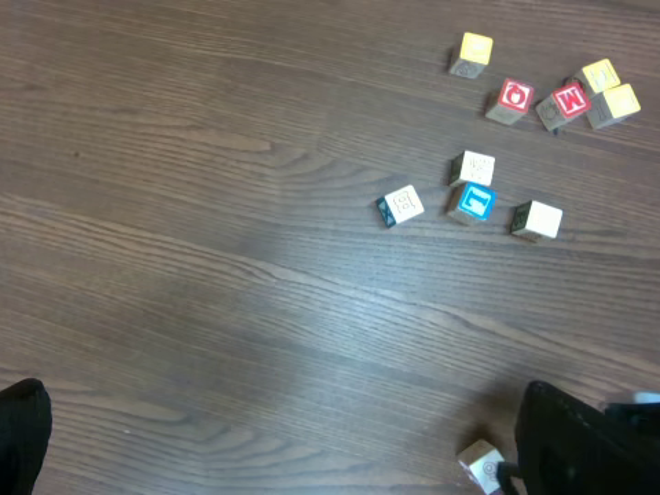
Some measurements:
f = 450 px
<question>How wide should I open the fingers to get around the lettered block at (472,55) in cm? Answer in a sentence.</question>
<answer>The lettered block at (472,55) is roughly 3.6 cm across.</answer>
<question>Find the distance between the small pale block at (399,205) and the camera. [cm] Answer in a sentence.</question>
<answer>Looking through the camera, the small pale block at (399,205) is about 42.8 cm away.</answer>
<question>distance camera the whitish block at (536,217)
[cm] Answer in a sentence.</question>
<answer>The range from the camera to the whitish block at (536,217) is 42.8 cm.</answer>
